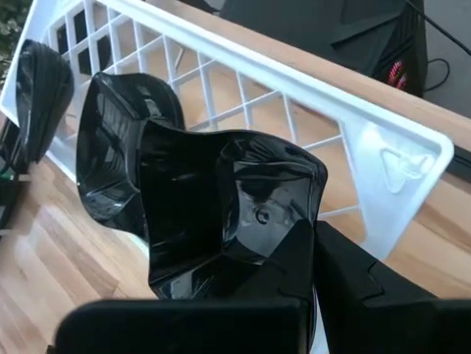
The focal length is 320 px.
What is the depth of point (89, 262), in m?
0.466
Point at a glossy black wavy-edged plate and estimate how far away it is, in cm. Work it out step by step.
Position in the image: (44, 79)
Edges: (45, 44), (45, 153)
Apparent span = 153 − 44 = 109 px
Physical span ≈ 8.8 cm
Depth = focal length × physical span / apparent span = 320 × 8.8 / 109 = 25.8 cm
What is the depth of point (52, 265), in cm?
50.3
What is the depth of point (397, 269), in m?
0.285
